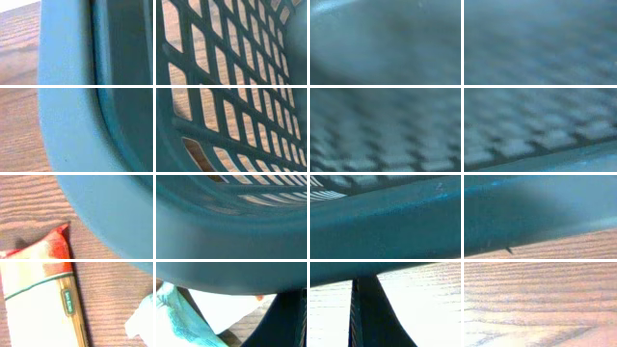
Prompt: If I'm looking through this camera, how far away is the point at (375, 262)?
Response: 7.0 cm

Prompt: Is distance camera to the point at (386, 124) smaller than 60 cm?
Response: Yes

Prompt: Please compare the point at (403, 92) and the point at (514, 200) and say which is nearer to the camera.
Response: The point at (514, 200)

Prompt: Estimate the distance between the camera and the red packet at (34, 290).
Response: 36.5 cm

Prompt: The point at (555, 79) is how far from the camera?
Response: 30.0 cm

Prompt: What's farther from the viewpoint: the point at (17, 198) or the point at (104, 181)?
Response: The point at (17, 198)

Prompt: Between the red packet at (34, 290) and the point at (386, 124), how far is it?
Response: 44.7 cm

